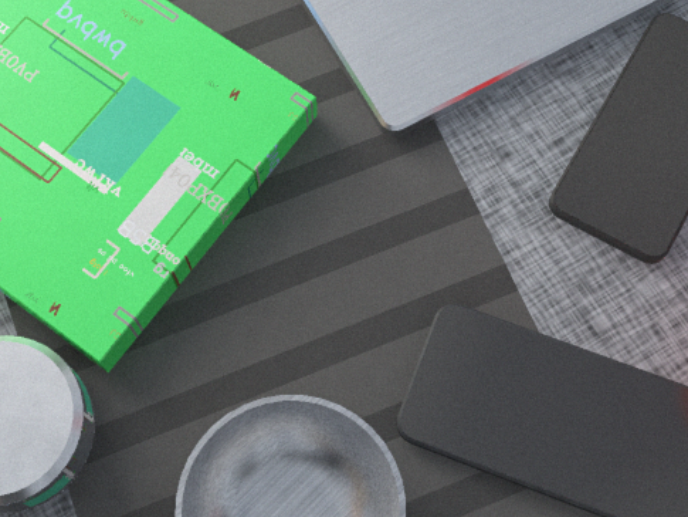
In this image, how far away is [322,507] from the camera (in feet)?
1.758

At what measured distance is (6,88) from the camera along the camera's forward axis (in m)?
0.595

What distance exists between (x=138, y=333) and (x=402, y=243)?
149 millimetres

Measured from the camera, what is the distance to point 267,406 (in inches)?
20.74

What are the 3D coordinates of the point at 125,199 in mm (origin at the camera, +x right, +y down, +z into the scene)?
(-116, -31, 572)

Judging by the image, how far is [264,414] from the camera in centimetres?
53.1

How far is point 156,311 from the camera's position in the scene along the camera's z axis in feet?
1.878

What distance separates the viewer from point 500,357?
55.7cm

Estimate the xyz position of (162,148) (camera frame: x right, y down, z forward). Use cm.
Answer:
(-9.8, -5.9, 58.2)

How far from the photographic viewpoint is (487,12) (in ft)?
2.039

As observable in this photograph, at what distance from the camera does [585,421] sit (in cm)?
54.6

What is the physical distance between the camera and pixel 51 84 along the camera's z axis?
596 mm

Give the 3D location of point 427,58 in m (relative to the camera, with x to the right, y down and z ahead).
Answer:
(0.047, -0.111, 0.612)
